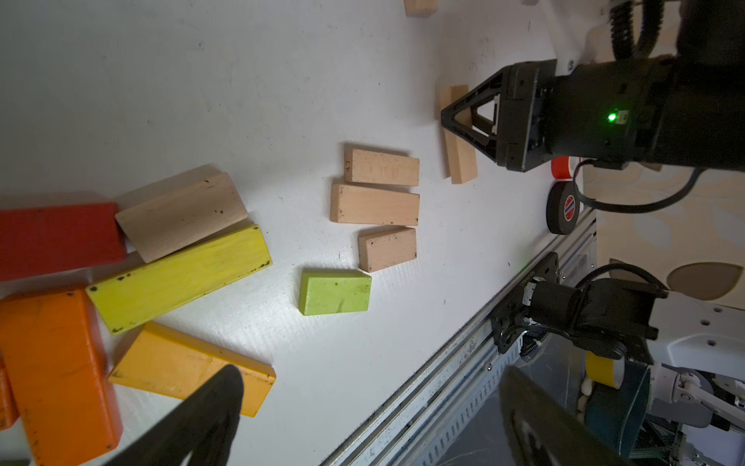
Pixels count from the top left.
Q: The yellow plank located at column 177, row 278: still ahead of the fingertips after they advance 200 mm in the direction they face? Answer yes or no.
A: no
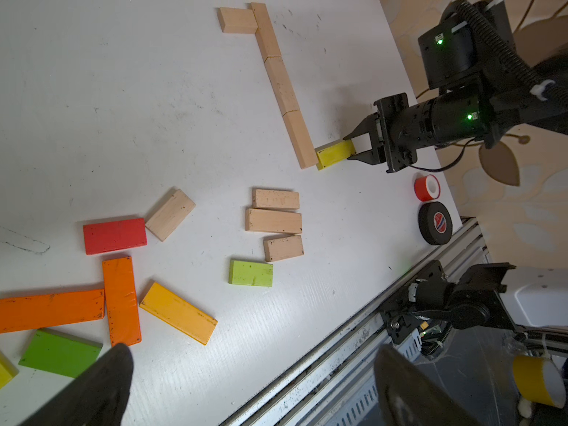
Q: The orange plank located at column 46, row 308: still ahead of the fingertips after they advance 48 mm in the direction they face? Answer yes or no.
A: yes
